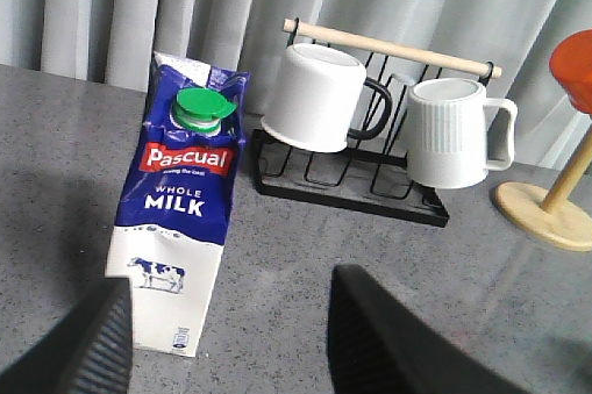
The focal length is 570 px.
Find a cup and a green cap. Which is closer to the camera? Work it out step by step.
Cup: pixel (447, 124), depth ≈ 57.8 cm
Green cap: pixel (198, 109), depth ≈ 32.9 cm
Depths: 32.9 < 57.8
Closer to the camera: green cap
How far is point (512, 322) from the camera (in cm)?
54.3
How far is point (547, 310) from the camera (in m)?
0.572
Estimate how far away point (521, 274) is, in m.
0.616
